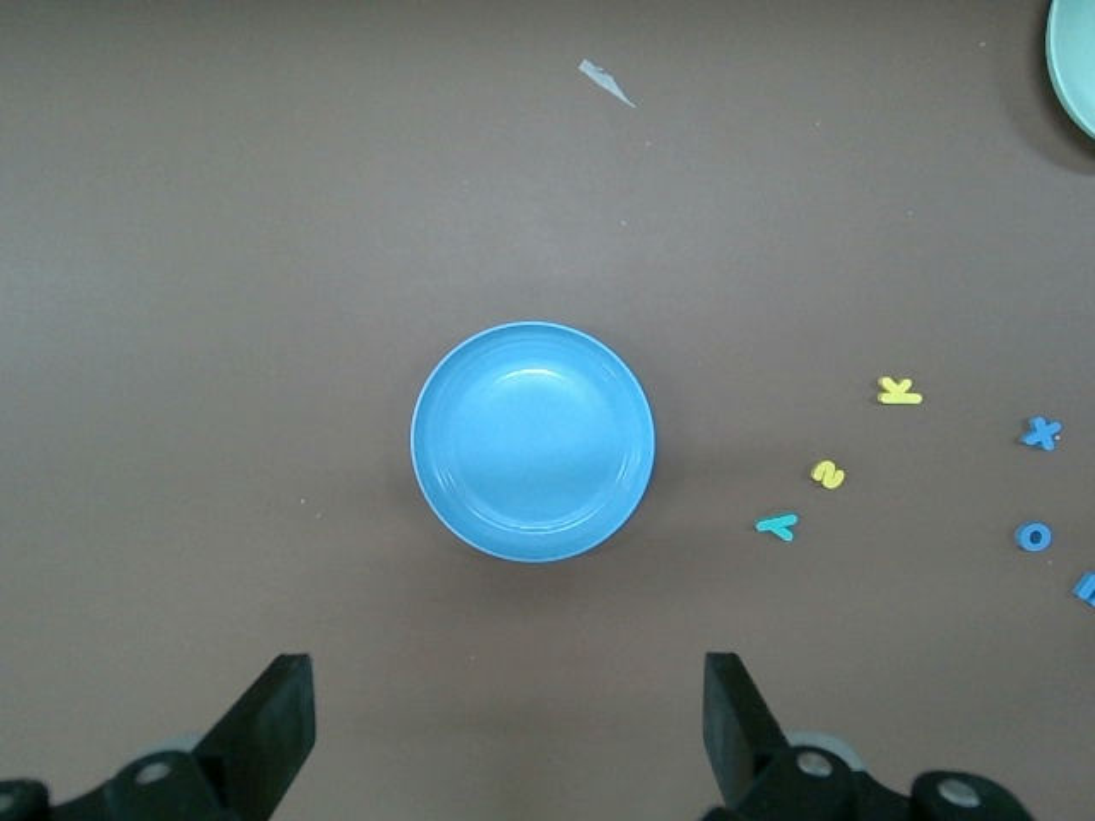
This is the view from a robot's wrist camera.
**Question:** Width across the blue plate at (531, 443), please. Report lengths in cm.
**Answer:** 19.9 cm

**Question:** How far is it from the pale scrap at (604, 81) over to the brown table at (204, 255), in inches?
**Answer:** 14.1 in

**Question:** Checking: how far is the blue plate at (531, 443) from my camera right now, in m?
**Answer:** 0.556 m

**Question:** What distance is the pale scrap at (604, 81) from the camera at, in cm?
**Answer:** 52.5 cm

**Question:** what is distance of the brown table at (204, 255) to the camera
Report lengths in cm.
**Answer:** 55.0 cm

